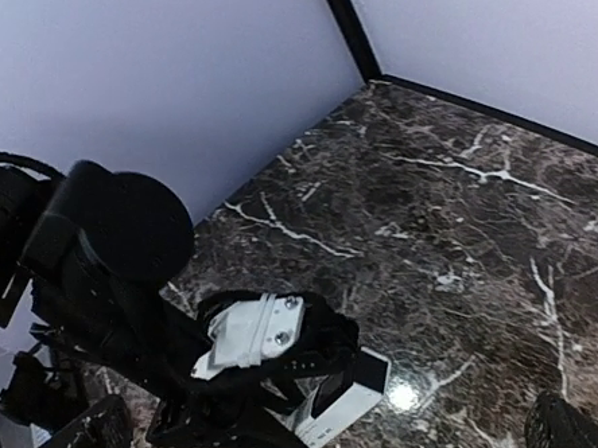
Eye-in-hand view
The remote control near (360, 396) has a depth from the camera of 0.238 m.
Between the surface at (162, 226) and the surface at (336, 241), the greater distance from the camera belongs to the surface at (336, 241).
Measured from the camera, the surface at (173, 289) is 0.669 m away.
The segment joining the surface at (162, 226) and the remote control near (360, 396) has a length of 0.136 m.
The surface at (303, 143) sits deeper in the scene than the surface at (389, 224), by 0.197 m.
